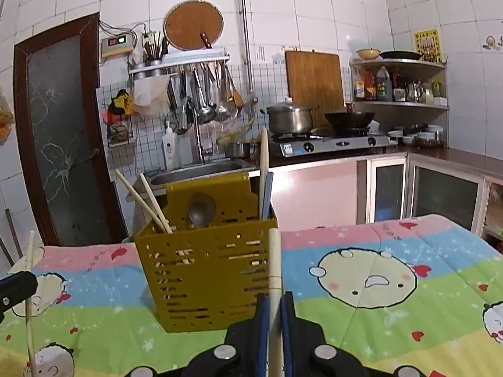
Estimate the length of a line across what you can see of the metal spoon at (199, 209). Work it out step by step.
Physical size ≈ 3.5 cm
Edge pixels: (187, 209), (215, 209)
Size in pixels = 215 − 187 = 28 px
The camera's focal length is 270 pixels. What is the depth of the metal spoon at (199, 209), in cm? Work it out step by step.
Distance from the camera = focal length × physical size / size in pixels = 270 × 3.5 / 28 = 33.8 cm
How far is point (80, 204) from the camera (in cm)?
140.2
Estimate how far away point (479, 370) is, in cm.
17.9
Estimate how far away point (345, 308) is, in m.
0.311
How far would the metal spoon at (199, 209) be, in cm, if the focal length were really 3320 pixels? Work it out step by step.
Distance from the camera = focal length × physical size / size in pixels = 3320 × 3.5 / 28 = 415.0 cm
